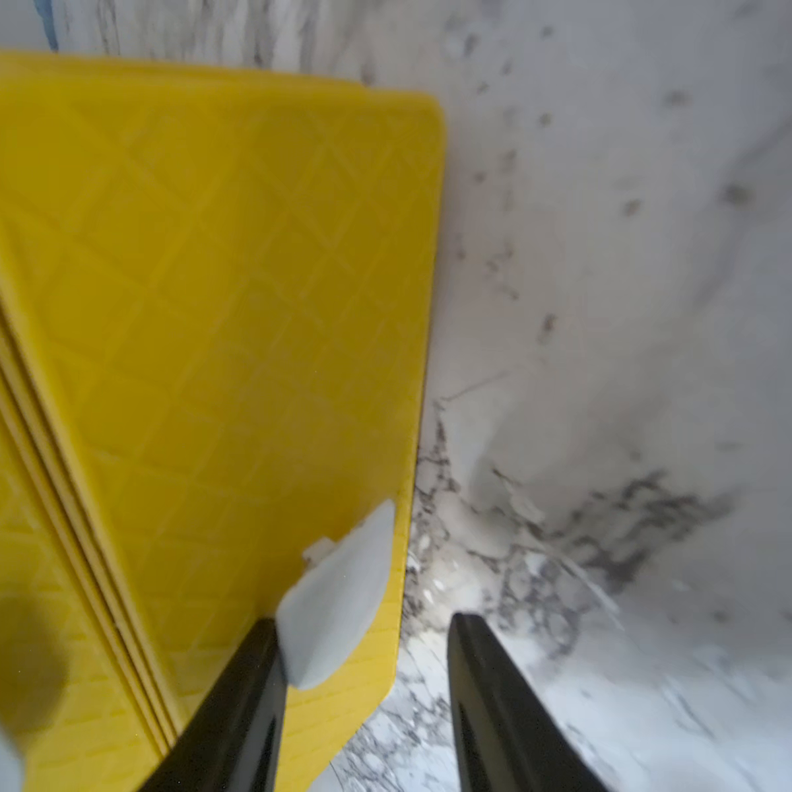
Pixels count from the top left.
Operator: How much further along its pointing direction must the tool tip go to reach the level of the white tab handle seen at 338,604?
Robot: ~0.3 in.
